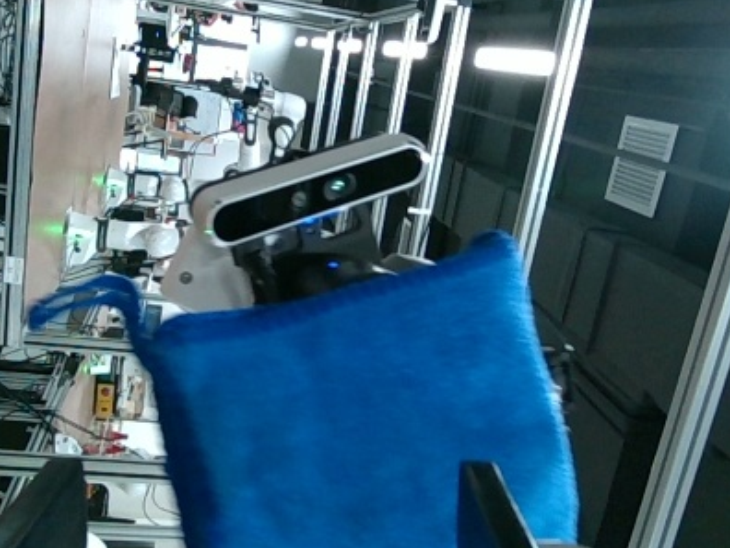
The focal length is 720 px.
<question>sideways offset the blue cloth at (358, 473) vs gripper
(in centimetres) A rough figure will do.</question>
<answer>2 to the right</answer>
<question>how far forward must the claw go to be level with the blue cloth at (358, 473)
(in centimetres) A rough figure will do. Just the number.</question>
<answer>3</answer>
